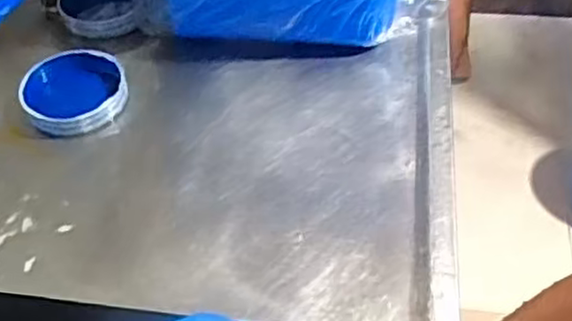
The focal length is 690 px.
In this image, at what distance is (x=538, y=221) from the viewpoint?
6.414 feet

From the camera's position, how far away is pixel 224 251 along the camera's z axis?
66.0 cm

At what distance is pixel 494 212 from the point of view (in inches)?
76.90

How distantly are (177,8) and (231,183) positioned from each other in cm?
25.0

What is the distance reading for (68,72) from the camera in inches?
32.46

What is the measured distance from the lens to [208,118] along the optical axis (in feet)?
2.593

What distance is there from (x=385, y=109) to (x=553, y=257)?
54.36 inches

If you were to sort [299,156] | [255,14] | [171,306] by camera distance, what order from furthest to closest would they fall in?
[255,14] > [299,156] > [171,306]

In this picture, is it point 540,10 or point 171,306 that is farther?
point 540,10

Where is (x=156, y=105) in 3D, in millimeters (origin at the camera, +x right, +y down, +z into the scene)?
(-150, -64, 798)

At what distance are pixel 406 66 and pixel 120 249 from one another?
41.1 cm

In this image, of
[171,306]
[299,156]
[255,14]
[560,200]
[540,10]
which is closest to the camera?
[171,306]

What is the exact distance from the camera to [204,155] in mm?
754

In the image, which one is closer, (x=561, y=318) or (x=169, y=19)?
(x=561, y=318)

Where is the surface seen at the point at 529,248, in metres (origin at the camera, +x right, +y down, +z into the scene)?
(0.673, 0.245, 1.958)

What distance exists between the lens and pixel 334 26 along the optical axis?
0.826m

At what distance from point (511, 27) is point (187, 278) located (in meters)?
1.845

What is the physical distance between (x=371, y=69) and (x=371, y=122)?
9.9 centimetres

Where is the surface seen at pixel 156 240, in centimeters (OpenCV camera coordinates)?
(-12.5, 7.8, 66.8)

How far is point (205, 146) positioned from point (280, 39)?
0.581 feet

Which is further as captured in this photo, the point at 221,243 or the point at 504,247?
the point at 504,247

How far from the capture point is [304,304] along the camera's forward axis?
61.4 centimetres

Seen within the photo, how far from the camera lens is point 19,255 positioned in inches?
26.09
